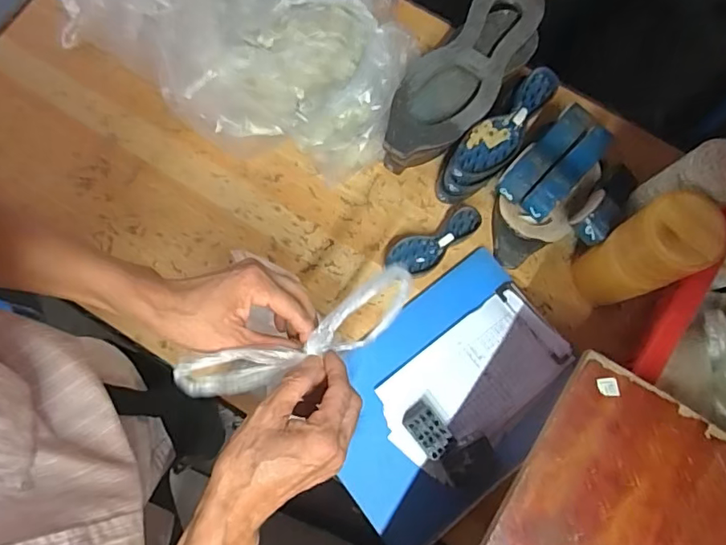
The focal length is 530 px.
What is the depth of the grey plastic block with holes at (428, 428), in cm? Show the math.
Opposite edges: (410, 406), (446, 452)
Physical size ≈ 6.6 cm
Apparent size = √((446 - 410)² + (452 - 406)²) = 58 px
Depth = focal length · physical size / apparent size = 530 · 6.6 / 58 = 60.3 cm
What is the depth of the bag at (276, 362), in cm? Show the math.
Opposite edges: (181, 390), (410, 287)
Physical size ≈ 20.7 cm
Apparent size = √((410 - 181)² + (390 - 287)²) = 251 px
Depth = focal length · physical size / apparent size = 530 · 20.7 / 251 = 43.7 cm
